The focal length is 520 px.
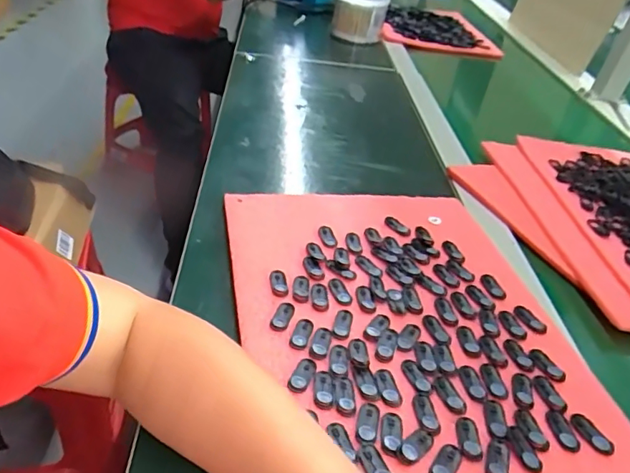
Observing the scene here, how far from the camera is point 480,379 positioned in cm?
39.0

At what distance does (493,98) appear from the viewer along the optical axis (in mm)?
1227

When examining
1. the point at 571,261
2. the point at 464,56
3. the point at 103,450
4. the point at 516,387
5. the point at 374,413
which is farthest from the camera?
the point at 464,56

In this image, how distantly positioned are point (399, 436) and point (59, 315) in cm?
22.3

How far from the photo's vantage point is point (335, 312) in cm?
42.5

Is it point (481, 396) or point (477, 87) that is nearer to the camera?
point (481, 396)

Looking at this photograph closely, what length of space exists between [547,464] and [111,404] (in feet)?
2.664

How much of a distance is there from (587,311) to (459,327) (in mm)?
156

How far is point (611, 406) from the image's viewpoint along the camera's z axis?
387 mm

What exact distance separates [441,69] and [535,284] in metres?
0.839

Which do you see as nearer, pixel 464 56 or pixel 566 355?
pixel 566 355

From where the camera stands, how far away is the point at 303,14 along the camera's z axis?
1278mm

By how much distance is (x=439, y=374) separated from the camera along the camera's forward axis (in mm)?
387

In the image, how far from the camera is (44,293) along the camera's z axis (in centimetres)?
24.4

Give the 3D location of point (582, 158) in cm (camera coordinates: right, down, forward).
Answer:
(35.5, -10.2, 74.4)

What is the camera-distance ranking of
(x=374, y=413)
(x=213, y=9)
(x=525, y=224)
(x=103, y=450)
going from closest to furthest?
1. (x=374, y=413)
2. (x=525, y=224)
3. (x=103, y=450)
4. (x=213, y=9)

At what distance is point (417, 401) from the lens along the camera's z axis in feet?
1.193

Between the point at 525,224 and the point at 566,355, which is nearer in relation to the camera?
the point at 566,355

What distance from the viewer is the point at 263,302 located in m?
0.422

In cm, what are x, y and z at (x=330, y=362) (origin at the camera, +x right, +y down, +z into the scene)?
(1.1, 9.4, 37.9)

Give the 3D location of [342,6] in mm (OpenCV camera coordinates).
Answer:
(52, -471, 1122)

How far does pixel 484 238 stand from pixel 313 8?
0.961m

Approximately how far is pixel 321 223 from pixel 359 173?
14.8cm
